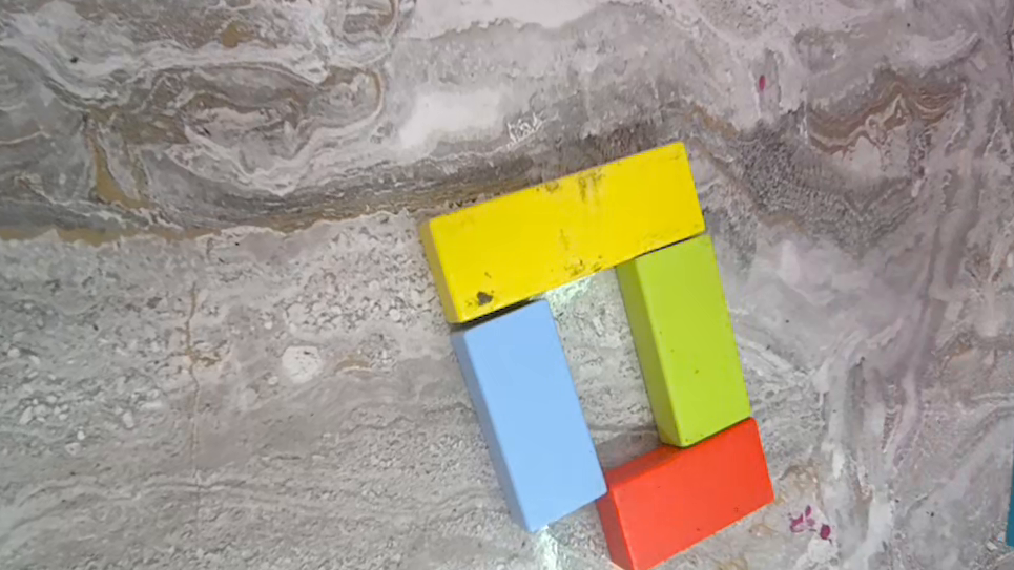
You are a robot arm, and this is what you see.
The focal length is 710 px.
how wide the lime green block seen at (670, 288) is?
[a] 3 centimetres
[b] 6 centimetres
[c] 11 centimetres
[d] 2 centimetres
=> a
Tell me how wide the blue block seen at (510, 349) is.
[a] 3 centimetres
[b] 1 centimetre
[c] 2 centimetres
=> a
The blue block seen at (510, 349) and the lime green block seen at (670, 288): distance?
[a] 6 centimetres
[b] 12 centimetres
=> a
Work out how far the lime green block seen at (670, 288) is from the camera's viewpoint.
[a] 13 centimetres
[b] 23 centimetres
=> b
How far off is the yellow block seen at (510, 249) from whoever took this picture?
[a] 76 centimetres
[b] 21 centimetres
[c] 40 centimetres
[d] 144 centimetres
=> b
